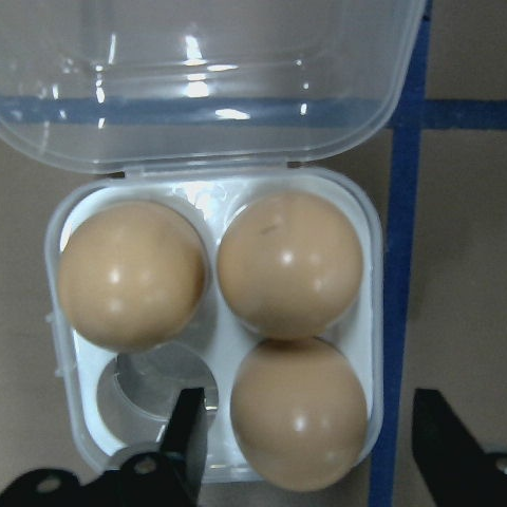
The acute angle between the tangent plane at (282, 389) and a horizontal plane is 37°.
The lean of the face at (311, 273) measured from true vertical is 79°.
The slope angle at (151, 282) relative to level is 28°.
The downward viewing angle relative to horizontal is 78°.
